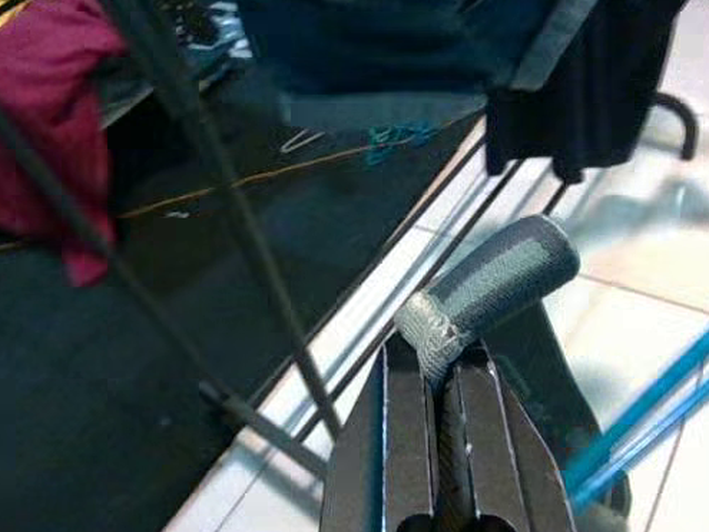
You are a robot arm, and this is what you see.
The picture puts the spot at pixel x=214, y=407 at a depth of one hundred five centimetres.
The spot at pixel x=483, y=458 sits seven centimetres from the camera.
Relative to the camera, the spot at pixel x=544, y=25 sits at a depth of fifty-three centimetres.
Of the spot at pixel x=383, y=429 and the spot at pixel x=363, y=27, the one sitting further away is the spot at pixel x=363, y=27.
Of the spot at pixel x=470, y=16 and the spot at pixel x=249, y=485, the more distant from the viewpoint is the spot at pixel x=249, y=485.
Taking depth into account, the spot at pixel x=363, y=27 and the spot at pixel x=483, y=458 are forty-eight centimetres apart.
